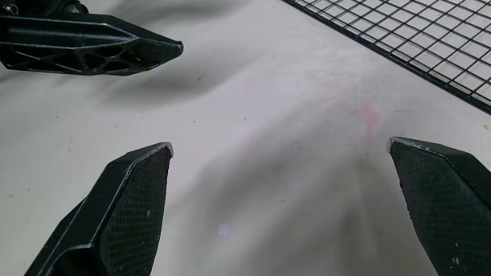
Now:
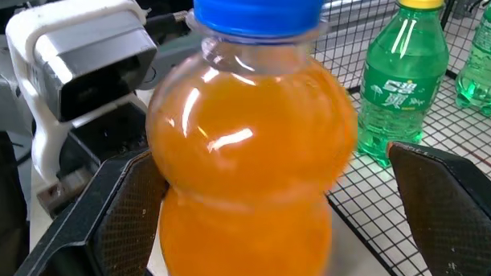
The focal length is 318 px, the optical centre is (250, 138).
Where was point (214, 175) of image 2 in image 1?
out of view
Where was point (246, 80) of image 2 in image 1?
out of view
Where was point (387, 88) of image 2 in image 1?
out of view
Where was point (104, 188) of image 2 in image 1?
on the gripper
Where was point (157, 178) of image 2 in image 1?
on the gripper
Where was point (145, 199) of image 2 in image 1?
on the gripper
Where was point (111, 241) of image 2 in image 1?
on the gripper
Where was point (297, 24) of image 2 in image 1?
out of view
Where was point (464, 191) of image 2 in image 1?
on the gripper
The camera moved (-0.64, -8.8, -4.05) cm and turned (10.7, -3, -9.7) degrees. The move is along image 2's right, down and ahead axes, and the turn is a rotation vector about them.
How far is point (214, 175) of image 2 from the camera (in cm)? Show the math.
Same point in image 1: out of view, so can't triangulate
Depth ≈ 7.2 cm
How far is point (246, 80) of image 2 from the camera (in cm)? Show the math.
Same point in image 1: out of view, so can't triangulate
Depth ≈ 7.2 cm
